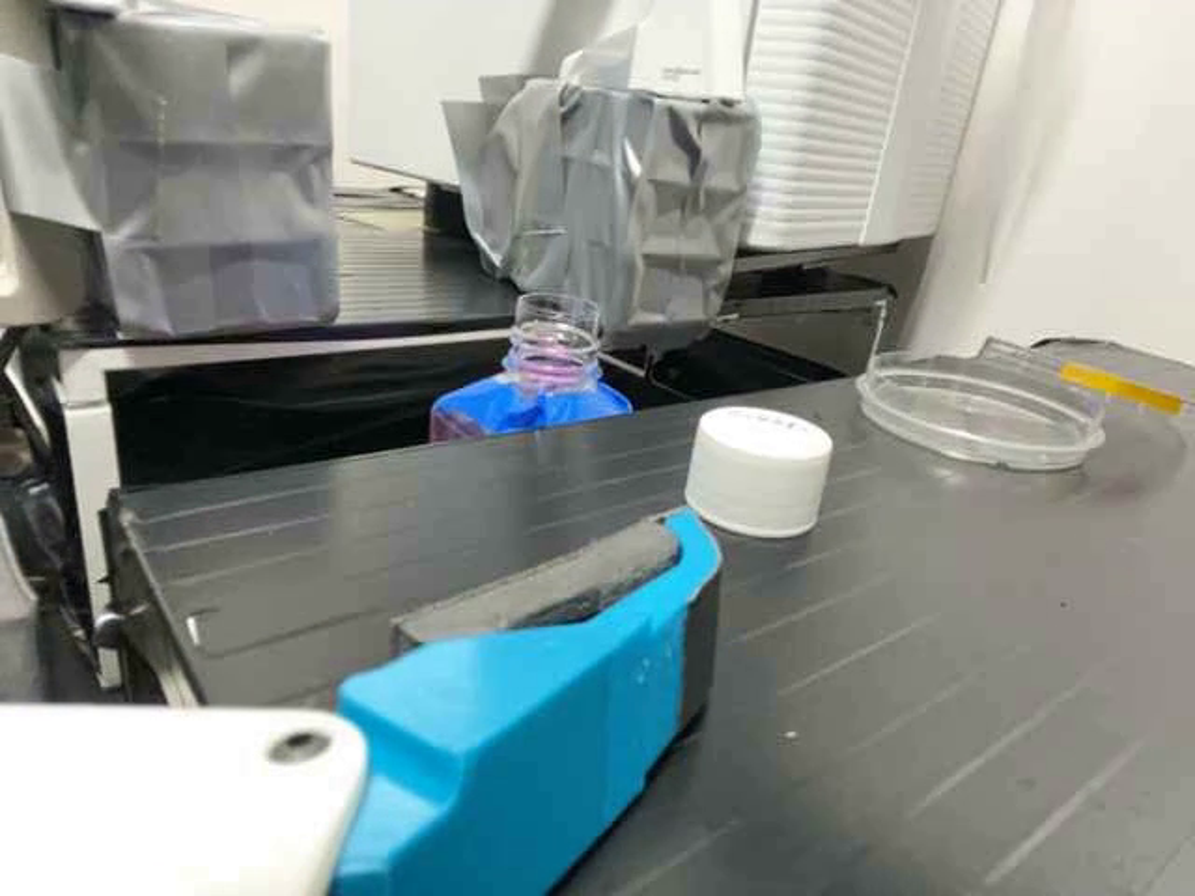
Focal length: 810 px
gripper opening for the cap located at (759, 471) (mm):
39
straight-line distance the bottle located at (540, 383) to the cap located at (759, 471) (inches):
4.4
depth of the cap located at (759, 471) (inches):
8.8
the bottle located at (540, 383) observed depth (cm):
30.9
